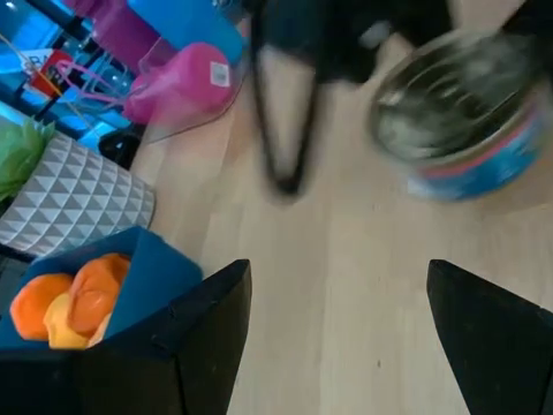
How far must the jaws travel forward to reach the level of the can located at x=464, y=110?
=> 3.4 inches.
